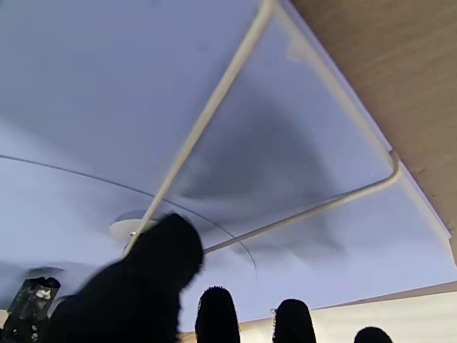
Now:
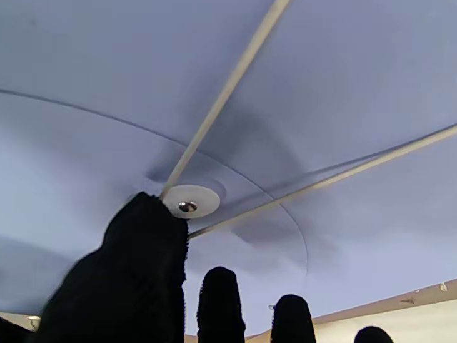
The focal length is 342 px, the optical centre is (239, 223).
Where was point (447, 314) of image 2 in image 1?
[394, 312]
